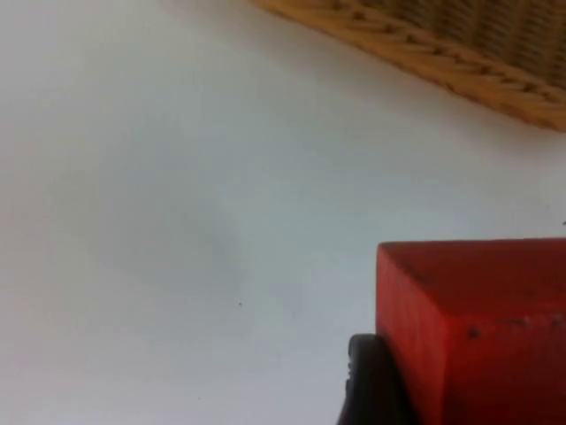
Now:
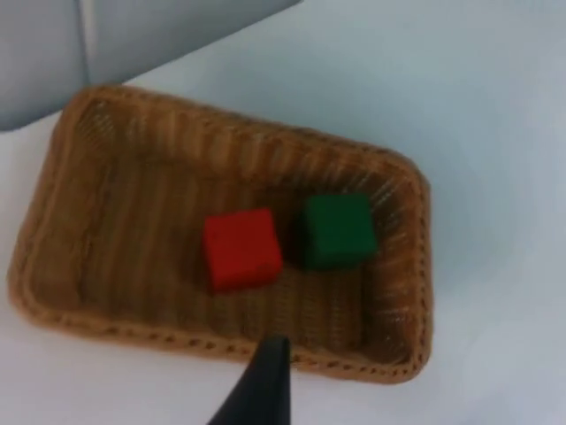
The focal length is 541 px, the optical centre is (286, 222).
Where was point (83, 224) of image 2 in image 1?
out of view
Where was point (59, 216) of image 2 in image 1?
out of view
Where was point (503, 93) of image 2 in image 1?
out of view
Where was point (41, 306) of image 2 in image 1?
out of view
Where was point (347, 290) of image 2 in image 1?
out of view
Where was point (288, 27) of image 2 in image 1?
out of view
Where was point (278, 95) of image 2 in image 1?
out of view
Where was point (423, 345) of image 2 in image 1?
out of view
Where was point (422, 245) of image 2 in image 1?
out of view
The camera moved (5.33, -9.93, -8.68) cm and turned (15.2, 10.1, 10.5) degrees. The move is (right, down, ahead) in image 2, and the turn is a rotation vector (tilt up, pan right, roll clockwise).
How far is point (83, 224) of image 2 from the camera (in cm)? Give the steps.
Same point in image 1: out of view, so can't triangulate
Depth ≈ 41.1 cm
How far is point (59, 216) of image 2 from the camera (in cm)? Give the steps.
Same point in image 1: out of view, so can't triangulate
Depth ≈ 37.5 cm
